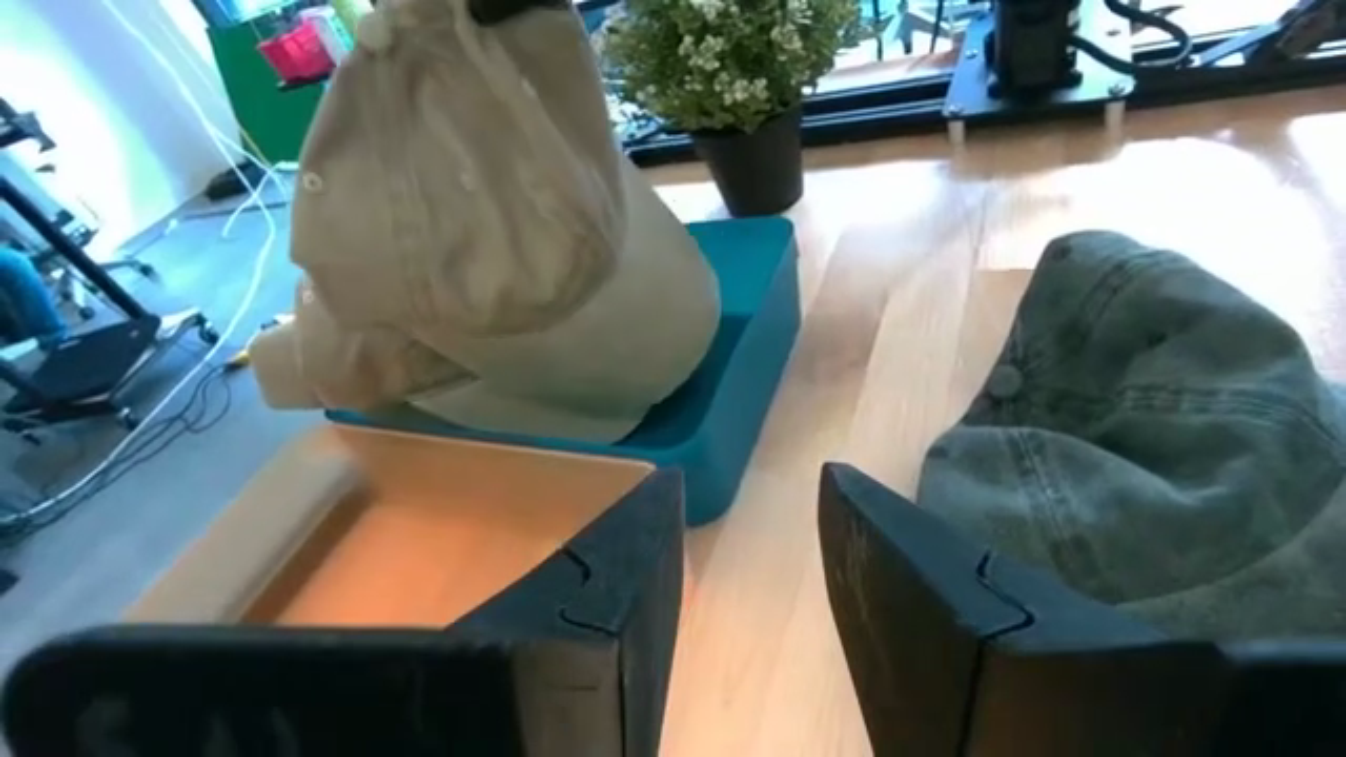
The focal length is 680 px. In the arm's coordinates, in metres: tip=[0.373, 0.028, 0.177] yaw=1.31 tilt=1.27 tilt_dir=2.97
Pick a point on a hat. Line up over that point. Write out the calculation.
Hat: pixel (495, 221)
Going straight down, the gripper lands: below the image
Gap right in the image ≈ -0.093 m
Gap up in the image ≈ 0.186 m
Image right, in the arm's axes = (cos(yaw), sin(yaw)) = (cos(1.31), sin(1.31)) = (0.258, 0.966)
Image up, in the arm's axes = (-sin(yaw), cos(yaw)) = (-0.966, 0.258)
Move = gap right × image right + gap up × image up = -0.093 × (0.258, 0.966) + 0.186 × (-0.966, 0.258) = (-0.204, -0.042) m
New position = tip + move = (0.373, 0.028) + (-0.204, -0.042) = (0.169, -0.014) m
Length of the move = √((-0.204)² + (-0.042)²) = 0.208 m
Already lined up (within 0.02 m)? 0.208 ≥ 0.02, so no
